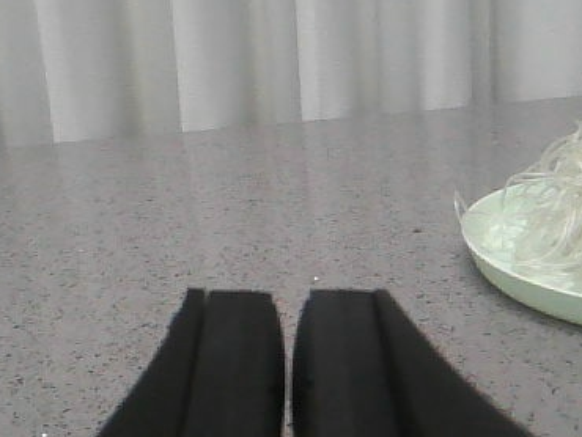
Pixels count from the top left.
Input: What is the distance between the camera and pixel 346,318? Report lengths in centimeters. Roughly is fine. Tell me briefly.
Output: Depth: 11 cm.
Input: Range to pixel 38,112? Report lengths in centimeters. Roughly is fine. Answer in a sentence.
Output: Pixel 38,112 sits about 80 cm away.
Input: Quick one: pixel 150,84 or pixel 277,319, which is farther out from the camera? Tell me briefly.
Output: Pixel 150,84, by depth.
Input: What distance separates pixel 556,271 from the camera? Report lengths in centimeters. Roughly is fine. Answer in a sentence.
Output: It's 37 cm away.
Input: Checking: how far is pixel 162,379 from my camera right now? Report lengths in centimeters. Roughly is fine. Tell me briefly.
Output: Looks like 9 cm.
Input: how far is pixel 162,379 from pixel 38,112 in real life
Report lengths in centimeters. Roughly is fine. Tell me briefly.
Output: roughly 76 cm
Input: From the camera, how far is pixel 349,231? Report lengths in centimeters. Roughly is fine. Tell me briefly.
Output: Somewhere near 49 cm.
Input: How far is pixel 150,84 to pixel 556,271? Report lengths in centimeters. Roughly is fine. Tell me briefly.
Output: Somewhere around 53 cm.
